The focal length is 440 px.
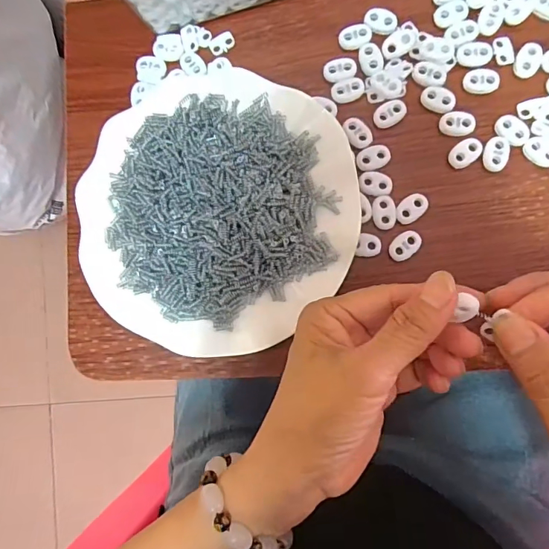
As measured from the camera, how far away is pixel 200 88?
1.001 ft

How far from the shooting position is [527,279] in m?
0.211

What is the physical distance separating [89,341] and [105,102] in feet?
0.600

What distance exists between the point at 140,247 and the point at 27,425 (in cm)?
166.3

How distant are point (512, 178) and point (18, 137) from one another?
24.42 inches

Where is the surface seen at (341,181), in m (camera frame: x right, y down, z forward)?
(0.044, -0.060, 0.286)

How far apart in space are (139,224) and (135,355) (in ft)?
0.313

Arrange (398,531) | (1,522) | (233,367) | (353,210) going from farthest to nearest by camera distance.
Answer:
1. (1,522)
2. (398,531)
3. (233,367)
4. (353,210)

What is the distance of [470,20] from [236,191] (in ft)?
0.639

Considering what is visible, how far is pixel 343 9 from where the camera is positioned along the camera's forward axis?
12.58 inches

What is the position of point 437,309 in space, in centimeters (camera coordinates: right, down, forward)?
(7.3, 1.6, 19.9)

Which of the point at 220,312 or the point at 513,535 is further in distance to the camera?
the point at 513,535

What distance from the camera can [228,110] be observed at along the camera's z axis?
0.973 feet

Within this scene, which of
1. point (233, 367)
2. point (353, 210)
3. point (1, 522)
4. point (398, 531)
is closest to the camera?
point (353, 210)

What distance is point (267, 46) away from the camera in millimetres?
323

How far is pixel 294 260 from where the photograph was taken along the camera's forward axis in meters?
0.287

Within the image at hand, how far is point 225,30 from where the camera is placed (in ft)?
1.062

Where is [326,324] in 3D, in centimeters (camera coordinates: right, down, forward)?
(2.7, 2.5, 22.2)

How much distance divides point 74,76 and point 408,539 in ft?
1.501

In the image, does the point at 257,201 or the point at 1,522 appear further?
the point at 1,522

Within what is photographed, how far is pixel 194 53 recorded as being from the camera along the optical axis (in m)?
0.320

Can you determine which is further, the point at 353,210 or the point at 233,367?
the point at 233,367

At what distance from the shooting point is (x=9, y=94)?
22.47 inches
